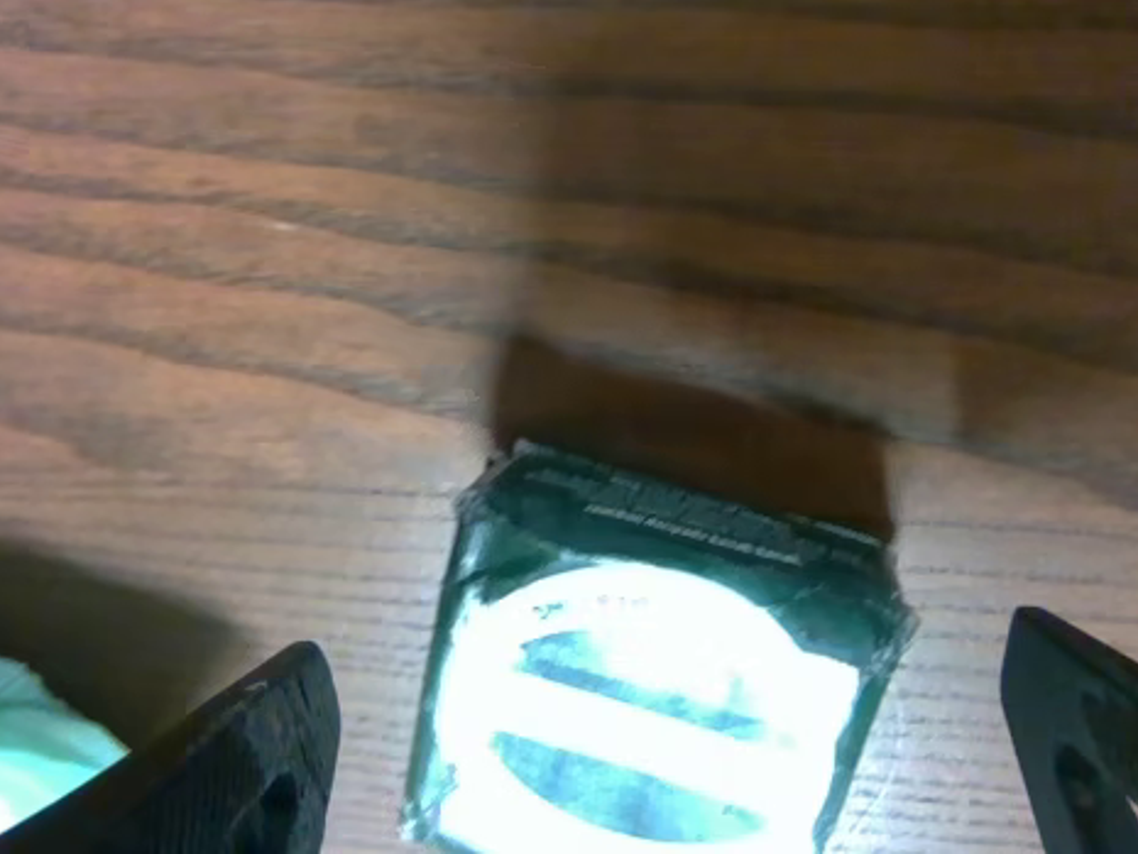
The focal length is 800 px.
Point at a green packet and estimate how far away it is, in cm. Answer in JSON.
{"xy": [674, 630], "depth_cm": 10.4}
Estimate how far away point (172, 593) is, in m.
0.148
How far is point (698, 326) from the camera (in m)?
0.123
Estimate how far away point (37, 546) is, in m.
0.149
